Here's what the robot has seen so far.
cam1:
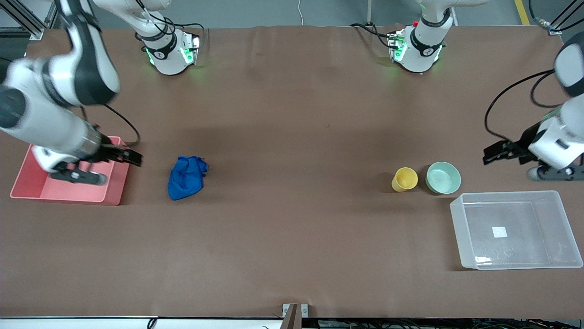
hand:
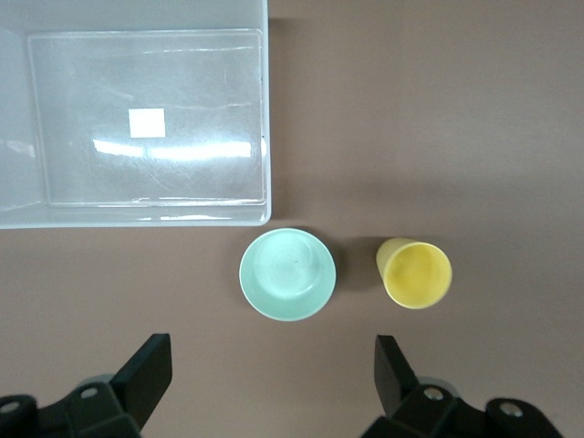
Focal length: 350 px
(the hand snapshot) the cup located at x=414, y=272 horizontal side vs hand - right
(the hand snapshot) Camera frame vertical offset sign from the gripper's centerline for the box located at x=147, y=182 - up
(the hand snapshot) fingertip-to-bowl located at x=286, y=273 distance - 0.316 meters
